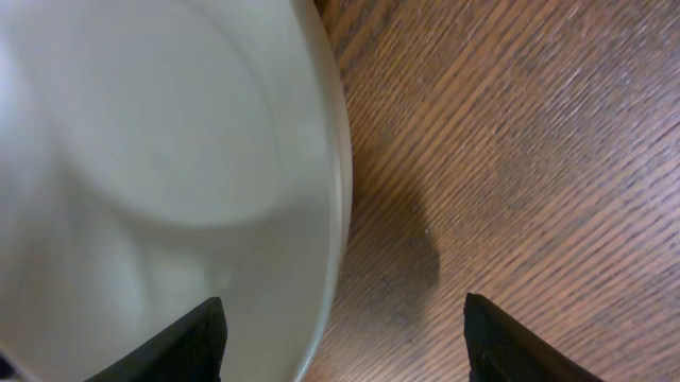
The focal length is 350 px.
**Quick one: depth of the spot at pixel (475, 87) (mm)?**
96 mm

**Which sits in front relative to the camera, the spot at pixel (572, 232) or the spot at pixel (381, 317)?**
the spot at pixel (572, 232)

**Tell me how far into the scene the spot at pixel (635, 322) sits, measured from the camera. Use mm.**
96 mm

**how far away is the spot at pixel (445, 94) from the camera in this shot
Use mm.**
100 mm

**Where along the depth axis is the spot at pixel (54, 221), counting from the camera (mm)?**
169 mm

